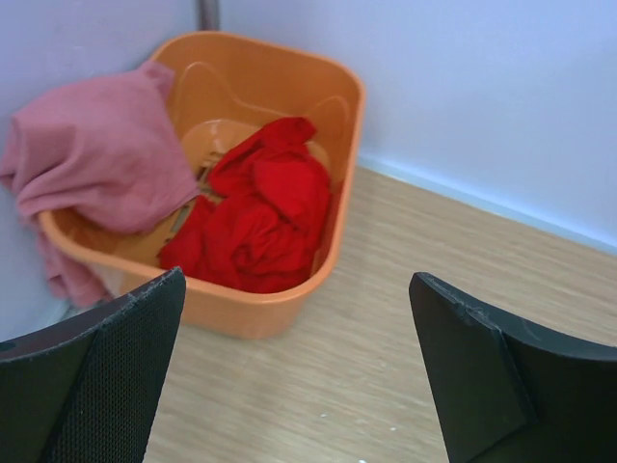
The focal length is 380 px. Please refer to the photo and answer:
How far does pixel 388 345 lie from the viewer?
48.0cm

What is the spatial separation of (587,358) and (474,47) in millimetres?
524

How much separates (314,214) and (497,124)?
1.030 ft

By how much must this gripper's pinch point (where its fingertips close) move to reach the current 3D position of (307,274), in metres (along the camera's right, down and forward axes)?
(0.001, 0.031, 0.306)

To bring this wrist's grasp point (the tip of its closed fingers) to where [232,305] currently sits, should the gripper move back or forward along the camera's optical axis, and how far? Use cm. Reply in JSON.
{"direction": "forward", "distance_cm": 16.8}

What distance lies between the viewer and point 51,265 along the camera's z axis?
410 millimetres

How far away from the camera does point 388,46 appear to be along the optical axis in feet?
1.707

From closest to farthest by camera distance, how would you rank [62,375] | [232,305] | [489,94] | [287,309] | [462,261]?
[62,375] < [232,305] < [287,309] < [489,94] < [462,261]

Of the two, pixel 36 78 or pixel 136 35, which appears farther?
pixel 136 35

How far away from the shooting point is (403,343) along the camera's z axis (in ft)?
1.590

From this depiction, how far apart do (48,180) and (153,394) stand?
0.990ft

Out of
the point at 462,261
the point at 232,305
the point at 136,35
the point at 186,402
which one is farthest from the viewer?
the point at 462,261

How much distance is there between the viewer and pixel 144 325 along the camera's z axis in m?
0.110

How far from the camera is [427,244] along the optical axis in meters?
0.583

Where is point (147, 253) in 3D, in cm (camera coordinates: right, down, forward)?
(-20.7, 2.5, 48.1)

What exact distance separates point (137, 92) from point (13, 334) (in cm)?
31.2

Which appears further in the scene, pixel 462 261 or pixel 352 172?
pixel 462 261

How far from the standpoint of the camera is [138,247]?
478mm

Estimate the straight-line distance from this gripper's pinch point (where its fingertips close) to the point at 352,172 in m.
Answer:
0.270

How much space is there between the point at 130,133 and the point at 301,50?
0.913 feet

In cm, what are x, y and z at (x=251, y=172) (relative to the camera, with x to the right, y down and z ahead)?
(-8.0, -8.4, 51.9)

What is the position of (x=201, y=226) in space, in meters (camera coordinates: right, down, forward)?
(-0.138, -0.009, 0.483)

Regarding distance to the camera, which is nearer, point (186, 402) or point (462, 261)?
point (186, 402)

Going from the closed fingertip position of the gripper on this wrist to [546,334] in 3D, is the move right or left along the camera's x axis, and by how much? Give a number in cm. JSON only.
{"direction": "right", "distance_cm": 5.7}

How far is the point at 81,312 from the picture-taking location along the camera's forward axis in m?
0.469

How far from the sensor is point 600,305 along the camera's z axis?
0.567 meters
